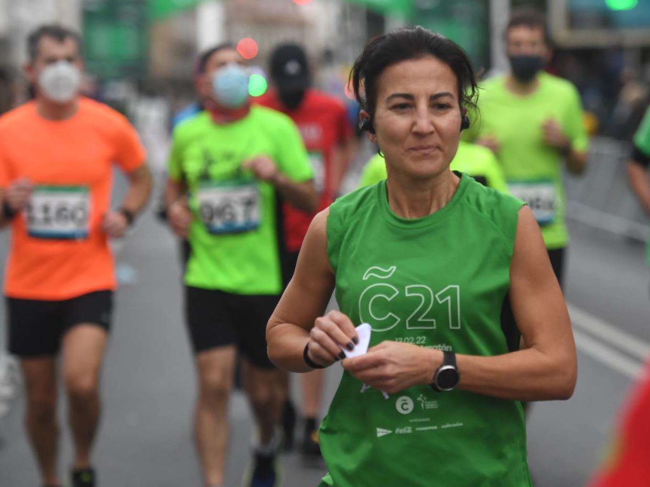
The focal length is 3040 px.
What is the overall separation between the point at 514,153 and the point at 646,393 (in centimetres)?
1232

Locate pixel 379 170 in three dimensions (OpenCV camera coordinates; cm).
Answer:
(22, -30, 1236)

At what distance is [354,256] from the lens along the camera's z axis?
22.0ft

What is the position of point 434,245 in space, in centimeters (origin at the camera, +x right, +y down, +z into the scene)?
(24, 0, 664)

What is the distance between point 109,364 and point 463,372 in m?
15.6

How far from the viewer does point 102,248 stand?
13.6 m

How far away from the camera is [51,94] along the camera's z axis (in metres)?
13.4

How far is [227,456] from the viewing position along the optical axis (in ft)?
53.0

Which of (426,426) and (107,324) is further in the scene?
(107,324)

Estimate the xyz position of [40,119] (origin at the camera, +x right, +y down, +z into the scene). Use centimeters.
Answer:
(-127, -55, 1359)

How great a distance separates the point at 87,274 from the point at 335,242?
656cm

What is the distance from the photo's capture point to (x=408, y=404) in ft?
21.8

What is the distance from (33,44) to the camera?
1401 centimetres

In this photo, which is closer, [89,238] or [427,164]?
[427,164]

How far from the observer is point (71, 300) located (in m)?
13.2

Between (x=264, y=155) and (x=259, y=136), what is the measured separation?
10.3 inches

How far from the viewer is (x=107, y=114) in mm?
13791

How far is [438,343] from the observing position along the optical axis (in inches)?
260

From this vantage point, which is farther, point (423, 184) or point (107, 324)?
point (107, 324)

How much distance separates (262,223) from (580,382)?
6.08m

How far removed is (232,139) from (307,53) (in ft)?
13.6
